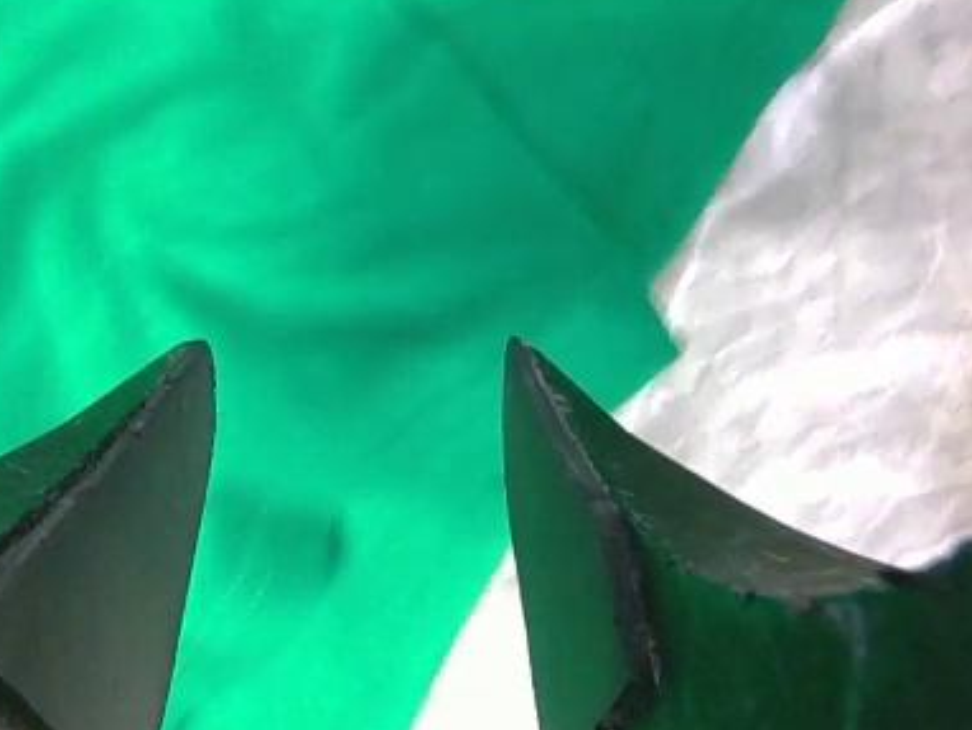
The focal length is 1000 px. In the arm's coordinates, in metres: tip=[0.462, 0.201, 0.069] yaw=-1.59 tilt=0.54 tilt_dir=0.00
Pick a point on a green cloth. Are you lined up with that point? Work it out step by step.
Green cloth: pixel (49, 8)
Where the gripper would land: (368, 258)
Offset right in the image ≈ -0.054 m
Offset up in the image ≈ 0.049 m
Image right, in the arm's axes = (cos(yaw), sin(yaw)) = (cos(-1.59), sin(-1.59)) = (-0.019, -1.000)
Image up, in the arm's axes = (-sin(yaw), cos(yaw)) = (1.000, -0.019)
Move = offset right · image right + offset up · image up = -0.054 · (-0.019, -1.000) + 0.049 · (1.000, -0.019) = (0.050, 0.053) m
Goal = tip + move = (0.462, 0.201) + (0.050, 0.053) = (0.512, 0.254) m
Distance to move = √(0.050² + 0.053²) = 0.073 m
Lined up (within 0.02 m)? 0.073 ≥ 0.02, so no
